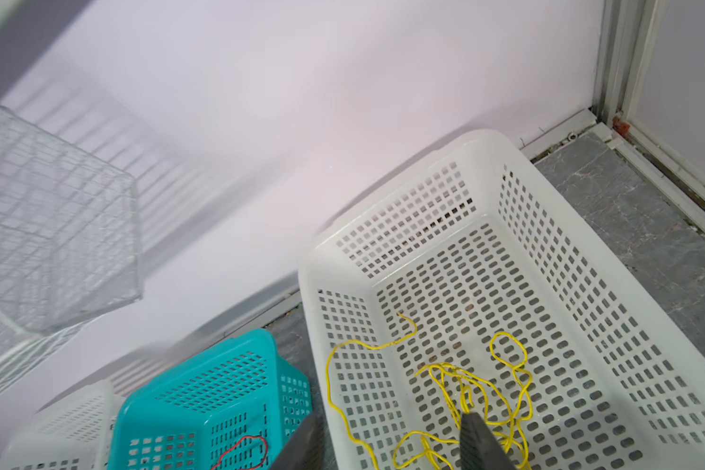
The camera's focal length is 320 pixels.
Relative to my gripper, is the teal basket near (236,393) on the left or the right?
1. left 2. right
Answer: 1.
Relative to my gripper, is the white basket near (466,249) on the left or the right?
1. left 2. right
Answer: 2.
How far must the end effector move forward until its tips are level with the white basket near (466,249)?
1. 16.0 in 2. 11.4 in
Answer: 2.
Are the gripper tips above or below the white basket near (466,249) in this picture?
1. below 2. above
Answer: 1.
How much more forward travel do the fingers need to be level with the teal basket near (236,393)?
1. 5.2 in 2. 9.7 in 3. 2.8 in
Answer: 2.
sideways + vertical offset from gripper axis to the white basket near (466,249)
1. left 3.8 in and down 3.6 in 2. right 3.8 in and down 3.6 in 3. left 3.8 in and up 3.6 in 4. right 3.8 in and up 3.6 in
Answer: 2.
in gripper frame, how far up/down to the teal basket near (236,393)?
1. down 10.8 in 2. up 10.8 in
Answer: 1.
